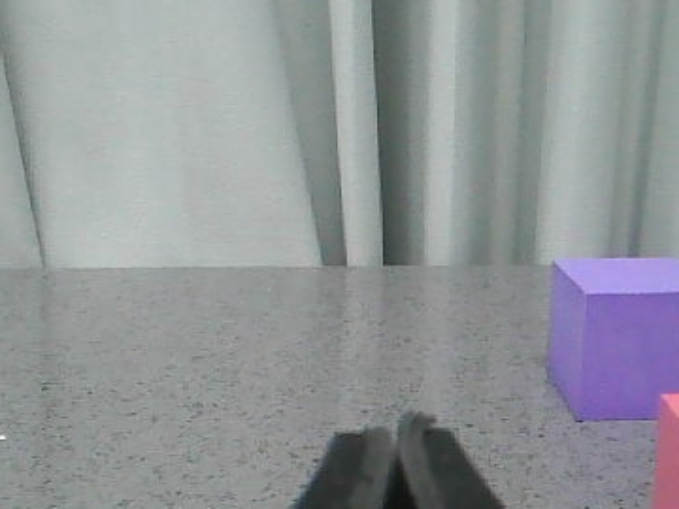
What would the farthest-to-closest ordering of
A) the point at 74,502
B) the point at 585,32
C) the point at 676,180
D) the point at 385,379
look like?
the point at 676,180 > the point at 585,32 > the point at 385,379 > the point at 74,502

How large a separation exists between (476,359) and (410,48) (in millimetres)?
256

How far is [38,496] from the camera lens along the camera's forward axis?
1.149ft

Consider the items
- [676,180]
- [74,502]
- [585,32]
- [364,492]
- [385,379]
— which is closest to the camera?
[364,492]

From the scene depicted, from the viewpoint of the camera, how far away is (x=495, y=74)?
0.65 m

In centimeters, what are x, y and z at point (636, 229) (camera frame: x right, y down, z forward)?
(22.7, -2.0, 69.8)

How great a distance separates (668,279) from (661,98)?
30.0 centimetres

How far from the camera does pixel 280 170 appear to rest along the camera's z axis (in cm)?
65.0

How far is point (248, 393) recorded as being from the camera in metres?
0.44

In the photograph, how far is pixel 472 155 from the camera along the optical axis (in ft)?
2.15

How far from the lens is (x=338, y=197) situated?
0.67 meters

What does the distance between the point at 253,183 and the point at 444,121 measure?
5.50 inches

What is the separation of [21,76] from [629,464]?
477mm

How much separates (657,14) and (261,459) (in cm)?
45.5

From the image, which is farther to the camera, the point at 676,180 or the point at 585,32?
the point at 676,180

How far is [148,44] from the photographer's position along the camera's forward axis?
63.0 cm

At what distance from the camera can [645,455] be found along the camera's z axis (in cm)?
37.0

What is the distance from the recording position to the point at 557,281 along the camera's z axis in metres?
0.44

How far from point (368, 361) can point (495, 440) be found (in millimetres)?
110

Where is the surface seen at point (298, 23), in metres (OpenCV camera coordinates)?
(-0.027, -0.157, 0.635)

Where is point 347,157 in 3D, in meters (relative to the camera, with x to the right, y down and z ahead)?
(0.006, -0.067, 0.639)

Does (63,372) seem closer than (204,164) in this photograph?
Yes

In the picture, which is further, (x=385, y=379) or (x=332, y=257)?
(x=332, y=257)
